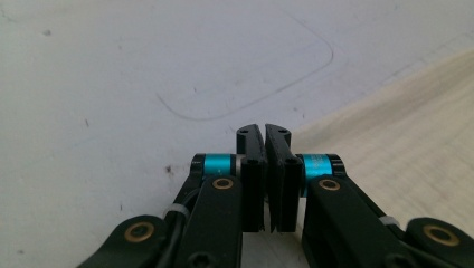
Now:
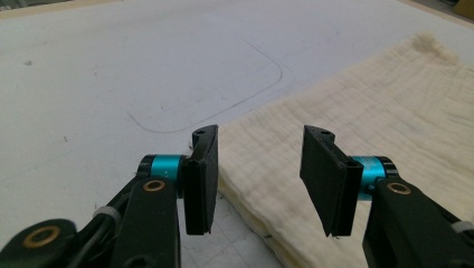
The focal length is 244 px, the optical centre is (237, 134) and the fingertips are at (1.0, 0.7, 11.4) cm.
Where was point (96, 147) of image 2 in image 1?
[121, 135]
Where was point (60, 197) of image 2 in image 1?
[81, 192]
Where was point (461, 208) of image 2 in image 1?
out of view
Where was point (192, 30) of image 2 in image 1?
out of view
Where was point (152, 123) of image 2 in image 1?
[184, 108]
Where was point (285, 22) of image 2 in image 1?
out of view
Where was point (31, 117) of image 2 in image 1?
[50, 96]
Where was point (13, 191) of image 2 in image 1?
[30, 183]
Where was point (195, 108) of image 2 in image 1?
[233, 92]
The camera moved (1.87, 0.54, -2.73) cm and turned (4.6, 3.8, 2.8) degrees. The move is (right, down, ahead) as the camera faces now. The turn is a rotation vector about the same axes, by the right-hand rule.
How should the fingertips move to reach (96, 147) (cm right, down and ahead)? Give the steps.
Match in image 1: (121, 135)
Lens distortion: small
With the camera's turn undone = (121, 135) rotated by (-4.6, -3.8, -2.8) degrees = (101, 161)
Shift in y = 161 − 147 = 14 px
Pixels from centre = 161 − 134 = 27 px
Depth = (focal length × move down − pixels from centre × move ahead) / shift = (244 × 0.54 − 27 × (-2.73)) / 14 = (131.76 − (-73.71)) / 14 = 205.47 / 14 = 14.7 cm
Right of the camera = (x − centre x) × depth / focal length = (96 − 237) × 14.7 / 244 = -8.5 cm
Down from the camera = (y − centre y) × depth / focal length = (147 − 134) × 14.7 / 244 = 0.8 cm
Offset = (right, down, depth) − fingertips = (-8.5, 0.8, 14.7) − (1.0, 0.7, 11.4) = (-9.5, 0.1, 3.3) cm
Is that point where the fingertips would close? no
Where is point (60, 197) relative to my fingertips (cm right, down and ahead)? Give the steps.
Match in image 1: (81, 192)
Lens distortion: small
With the camera's turn undone = (81, 192) rotated by (-4.6, -3.8, -2.8) degrees = (57, 225)
Shift in y = 225 − 197 = 28 px
Pixels from centre = 225 − 134 = 91 px
Depth = (focal length × move down − pixels from centre × move ahead) / shift = (244 × 0.54 − 91 × (-2.73)) / 28 = (131.76 − (-248.43)) / 28 = 380.19 / 28 = 13.6 cm
Right of the camera ≈ -10.0 cm
Down from the camera ≈ 3.6 cm
Offset = (right, down, depth) − fingertips = (-10.0, 3.6, 13.6) − (1.0, 0.7, 11.4) = (-11.0, 2.9, 2.2) cm
Is that point where the fingertips would close? no
